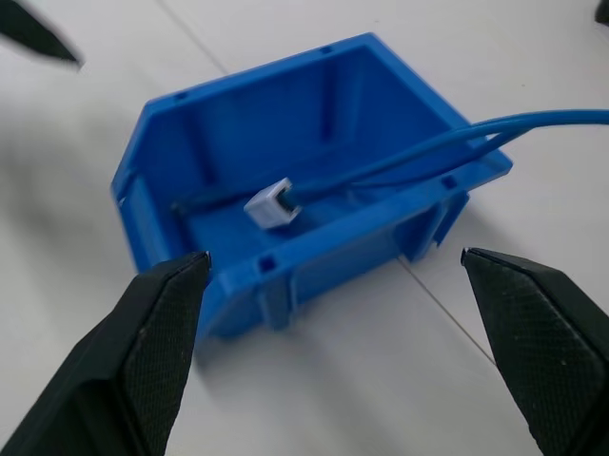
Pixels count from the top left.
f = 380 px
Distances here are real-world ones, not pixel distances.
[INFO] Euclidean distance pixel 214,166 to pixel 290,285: 10.6 cm
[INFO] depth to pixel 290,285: 16.0 cm
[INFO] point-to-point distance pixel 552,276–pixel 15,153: 34.2 cm
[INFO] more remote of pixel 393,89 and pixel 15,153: pixel 15,153
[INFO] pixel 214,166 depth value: 23.1 cm
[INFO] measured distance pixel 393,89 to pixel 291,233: 10.5 cm
